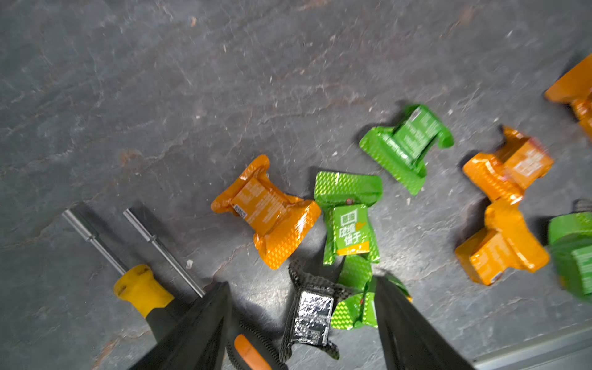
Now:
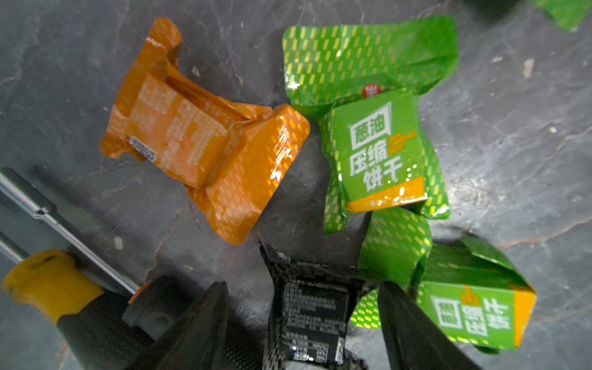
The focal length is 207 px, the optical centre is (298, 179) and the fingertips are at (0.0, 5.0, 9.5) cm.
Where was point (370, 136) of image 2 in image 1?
[348, 221]
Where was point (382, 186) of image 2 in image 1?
[352, 243]
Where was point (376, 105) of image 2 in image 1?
[352, 209]
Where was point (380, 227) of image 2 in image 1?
[349, 265]
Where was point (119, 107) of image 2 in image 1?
[231, 189]
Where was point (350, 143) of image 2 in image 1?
[340, 223]
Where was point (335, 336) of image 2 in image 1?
[323, 326]
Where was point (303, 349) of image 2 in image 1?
[305, 335]
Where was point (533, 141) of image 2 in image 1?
[412, 231]
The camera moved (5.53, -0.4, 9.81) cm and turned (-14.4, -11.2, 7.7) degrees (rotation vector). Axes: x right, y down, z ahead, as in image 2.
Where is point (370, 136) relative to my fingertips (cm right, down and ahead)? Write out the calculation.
In image 1: (348, 221)
Lens distortion: small
Without the rotation = (348, 221) rotated by (14.4, 11.2, -7.7) degrees = (394, 159)
Shift in x = 394 − 370 = 24 px
Pixels from centre = 394 − 298 = 96 px
Depth = (focal length × move right − pixels from centre × move ahead) ÷ shift = (207 × 5.53 − 96 × 9.81) ÷ 24 = (1144.71 − 941.76) ÷ 24 = 202.95 ÷ 24 = 8.5 cm
Right of the camera = (x − centre x) × depth ÷ focal length = (370 − 298) × 8.5 ÷ 207 = 3.0 cm
Down from the camera = (y − centre y) × depth ÷ focal length = (136 − 179) × 8.5 ÷ 207 = -1.8 cm
Offset = (right, down, depth) − fingertips = (3.0, -1.8, 8.5) − (0.0, 5.0, 9.5) = (3.0, -6.8, -1.0) cm
Between the fingers? no
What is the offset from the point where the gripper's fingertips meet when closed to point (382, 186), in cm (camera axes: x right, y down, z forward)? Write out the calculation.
In image 1: (352, 243)
Lens distortion: small
Without the rotation = (352, 243) rotated by (14.4, 11.2, -7.7) degrees = (400, 181)
Shift in x = 400 − 382 = 18 px
Pixels from centre = 400 − 298 = 102 px
Depth = (focal length × move right − pixels from centre × move ahead) ÷ shift = (207 × 5.53 − 102 × 9.81) ÷ 18 = (1144.71 − 1000.62) ÷ 18 = 144.09 ÷ 18 = 8.0 cm
Right of the camera = (x − centre x) × depth ÷ focal length = (382 − 298) × 8.0 ÷ 207 = 3.2 cm
Down from the camera = (y − centre y) × depth ÷ focal length = (186 − 179) × 8.0 ÷ 207 = 0.3 cm
Offset = (right, down, depth) − fingertips = (3.2, 0.3, 8.0) − (0.0, 5.0, 9.5) = (3.2, -4.7, -1.5) cm
Between the fingers? no
